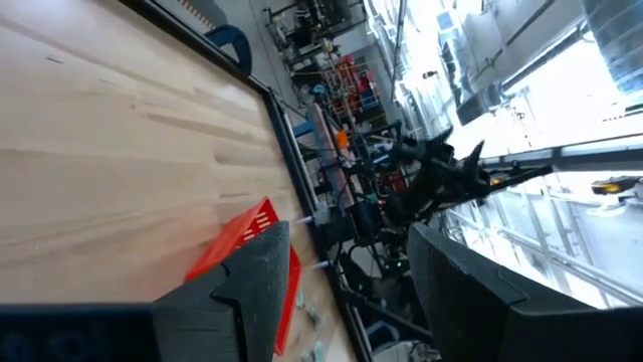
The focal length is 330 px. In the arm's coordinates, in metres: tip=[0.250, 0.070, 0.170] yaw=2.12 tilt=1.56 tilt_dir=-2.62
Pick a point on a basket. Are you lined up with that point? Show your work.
Basket: at (229, 237)
Spot straight below the gripper: left of the image
Error right in the image ≈ 0.062 m
Error up in the image ≈ 0.188 m
Image right, in the arm's axes = (cos(yaw), sin(yaw)) = (cos(2.12), sin(2.12)) = (-0.522, 0.853)
Image up, in the arm's axes = (-sin(yaw), cos(yaw)) = (-0.853, -0.522)
Move = error right × image right + error up × image up = 0.062 × (-0.522, 0.853) + 0.188 × (-0.853, -0.522) = (-0.193, -0.045) m
Target = tip + move = (0.250, 0.070) + (-0.193, -0.045) = (0.057, 0.025) m
Length of the move = √((-0.193)² + (-0.045)²) = 0.198 m
Lined up (within 0.02 m)? 0.198 ≥ 0.02, so no
